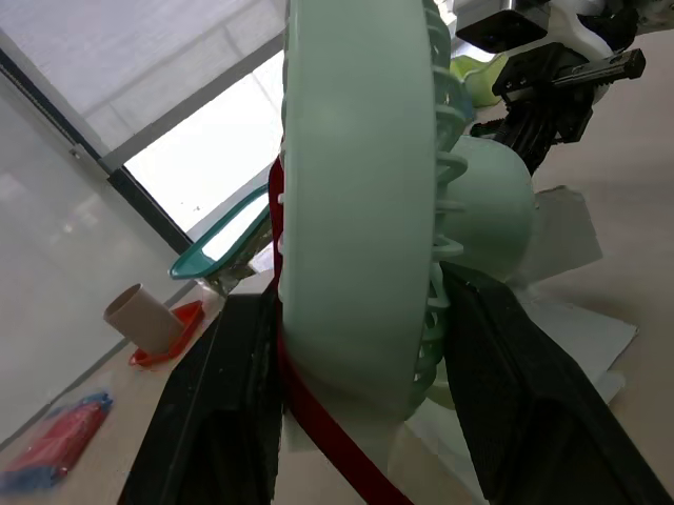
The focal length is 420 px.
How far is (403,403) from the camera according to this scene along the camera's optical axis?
7.6 cm

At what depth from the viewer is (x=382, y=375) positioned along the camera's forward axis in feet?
0.23

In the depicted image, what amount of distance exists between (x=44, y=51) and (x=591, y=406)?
3.201 ft

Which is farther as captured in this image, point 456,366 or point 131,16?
point 131,16

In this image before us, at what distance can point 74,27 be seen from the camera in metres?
0.77

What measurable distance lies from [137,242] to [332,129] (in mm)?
831

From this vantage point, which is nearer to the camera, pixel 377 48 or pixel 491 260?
pixel 377 48

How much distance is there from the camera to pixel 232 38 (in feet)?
2.97

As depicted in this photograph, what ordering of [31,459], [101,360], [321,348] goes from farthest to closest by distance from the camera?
[101,360] → [31,459] → [321,348]

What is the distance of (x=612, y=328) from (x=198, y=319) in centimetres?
53.3

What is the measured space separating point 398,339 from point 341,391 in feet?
0.05

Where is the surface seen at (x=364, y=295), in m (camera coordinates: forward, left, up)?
(0.066, -0.004, -0.007)

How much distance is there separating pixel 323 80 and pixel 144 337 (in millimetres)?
597

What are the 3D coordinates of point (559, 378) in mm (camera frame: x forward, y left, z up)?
(60, -32, -19)

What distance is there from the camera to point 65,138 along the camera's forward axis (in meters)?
0.73

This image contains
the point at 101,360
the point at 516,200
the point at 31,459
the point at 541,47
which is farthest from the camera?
the point at 101,360

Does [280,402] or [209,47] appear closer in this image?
[280,402]

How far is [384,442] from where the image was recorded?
0.269 ft

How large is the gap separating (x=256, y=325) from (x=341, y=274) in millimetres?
16

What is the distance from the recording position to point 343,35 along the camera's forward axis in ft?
0.22

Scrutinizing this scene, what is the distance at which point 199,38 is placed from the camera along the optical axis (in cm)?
87.7

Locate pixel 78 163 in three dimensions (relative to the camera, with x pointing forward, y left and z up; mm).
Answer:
(740, 471, 156)

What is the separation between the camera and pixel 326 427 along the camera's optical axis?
2.71 inches
